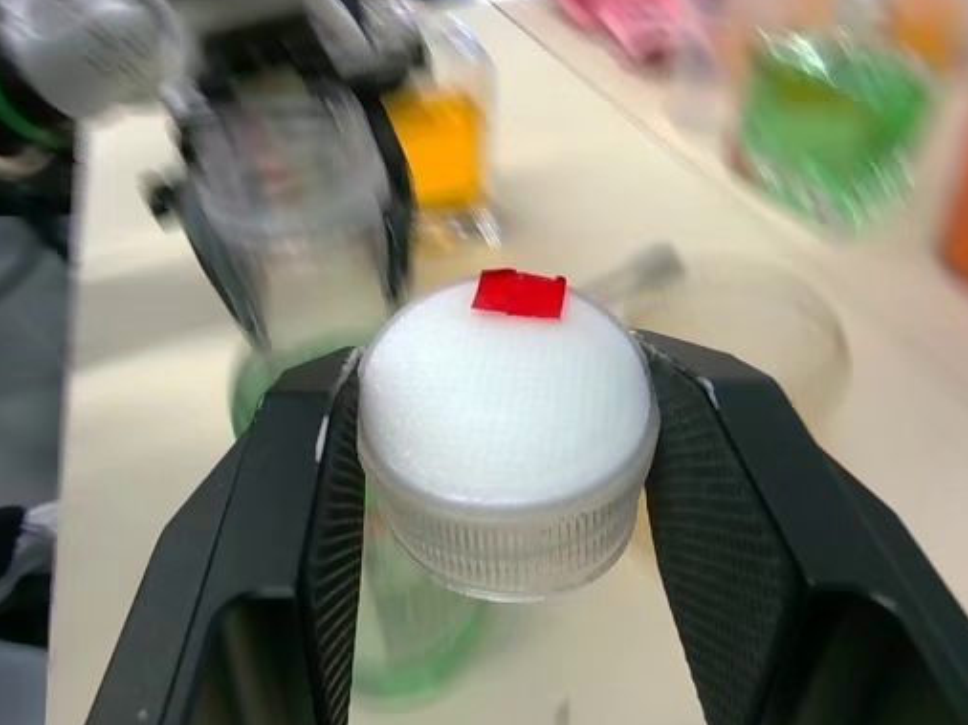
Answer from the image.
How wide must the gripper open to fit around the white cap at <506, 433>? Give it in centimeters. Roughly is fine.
Approximately 3 centimeters.
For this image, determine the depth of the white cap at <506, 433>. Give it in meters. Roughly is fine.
Its depth is about 0.08 meters.
